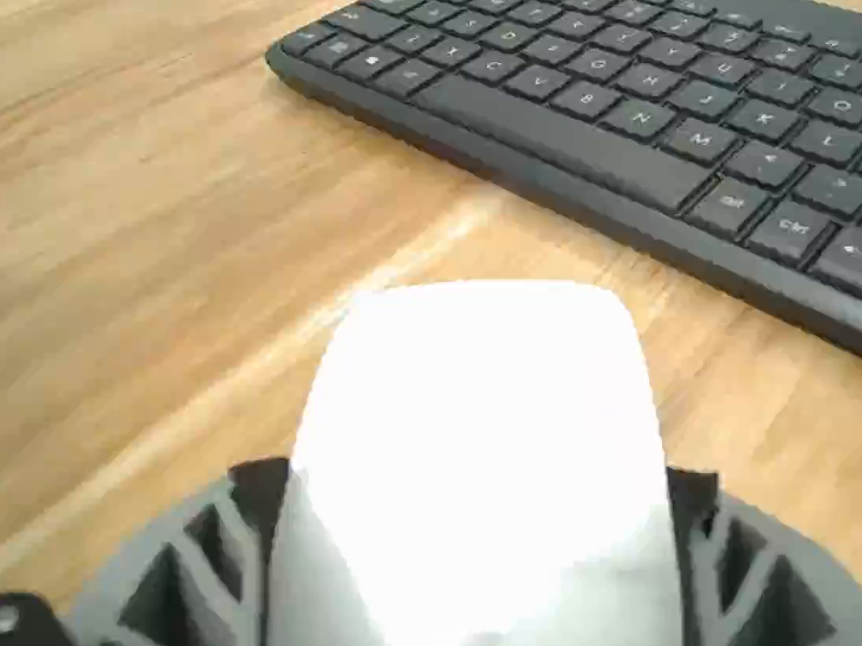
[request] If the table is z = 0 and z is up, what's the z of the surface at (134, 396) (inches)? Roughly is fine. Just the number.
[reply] 0
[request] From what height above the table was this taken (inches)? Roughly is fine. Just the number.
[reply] 5
